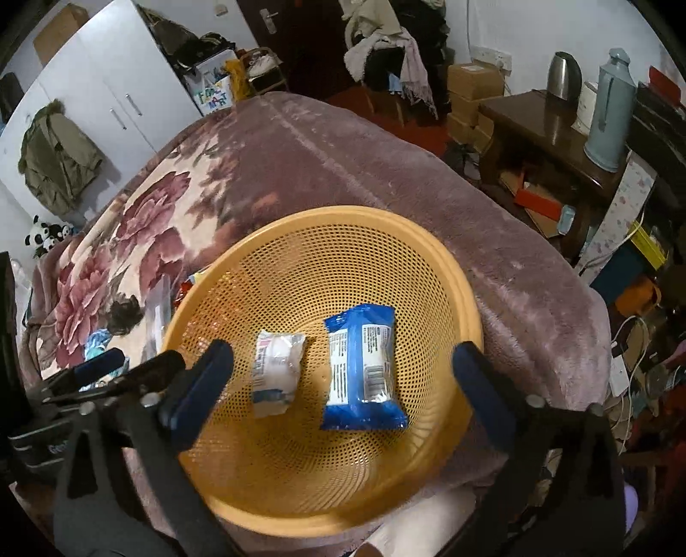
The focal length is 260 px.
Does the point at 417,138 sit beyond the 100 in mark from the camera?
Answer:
No.
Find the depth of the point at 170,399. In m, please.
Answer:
0.07 m.
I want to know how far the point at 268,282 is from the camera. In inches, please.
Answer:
11 in.
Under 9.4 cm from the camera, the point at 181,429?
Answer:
Yes.
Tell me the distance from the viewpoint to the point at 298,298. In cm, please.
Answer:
29 cm.
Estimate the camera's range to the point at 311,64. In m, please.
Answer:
1.69 m.
